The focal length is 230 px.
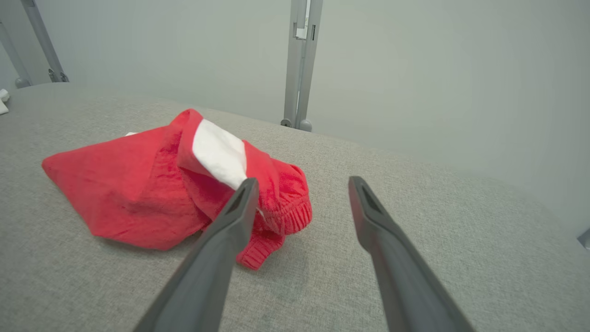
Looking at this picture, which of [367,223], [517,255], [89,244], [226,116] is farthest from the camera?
[226,116]

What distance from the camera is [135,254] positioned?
0.18 metres

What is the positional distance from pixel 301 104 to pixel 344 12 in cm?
25.7

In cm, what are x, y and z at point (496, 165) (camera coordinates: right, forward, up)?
(55.9, 61.7, -0.1)

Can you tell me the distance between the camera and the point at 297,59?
614 mm

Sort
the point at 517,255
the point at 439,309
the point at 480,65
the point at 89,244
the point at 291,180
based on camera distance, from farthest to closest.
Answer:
the point at 480,65 > the point at 517,255 > the point at 89,244 > the point at 291,180 > the point at 439,309

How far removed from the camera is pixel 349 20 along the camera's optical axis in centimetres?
53.8

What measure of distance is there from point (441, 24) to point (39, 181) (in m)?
0.73

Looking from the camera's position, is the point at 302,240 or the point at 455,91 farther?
the point at 455,91

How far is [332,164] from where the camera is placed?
317mm

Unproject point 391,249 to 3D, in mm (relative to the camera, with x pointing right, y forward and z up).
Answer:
(30, 70, -26)

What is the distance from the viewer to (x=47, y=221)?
19.8 centimetres

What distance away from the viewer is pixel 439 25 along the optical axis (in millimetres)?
493

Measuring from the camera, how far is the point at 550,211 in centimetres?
31.4

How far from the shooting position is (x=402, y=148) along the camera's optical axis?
66.8cm

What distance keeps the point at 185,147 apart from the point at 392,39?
1.866ft

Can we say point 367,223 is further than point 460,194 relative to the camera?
No

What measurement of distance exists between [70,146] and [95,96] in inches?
8.03

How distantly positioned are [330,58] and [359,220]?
59.5 centimetres

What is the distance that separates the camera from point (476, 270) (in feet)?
0.69

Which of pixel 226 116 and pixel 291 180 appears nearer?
pixel 291 180

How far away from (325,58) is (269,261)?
21.90 inches

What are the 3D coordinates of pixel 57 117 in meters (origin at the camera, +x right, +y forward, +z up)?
(-0.372, 0.342, 0.075)
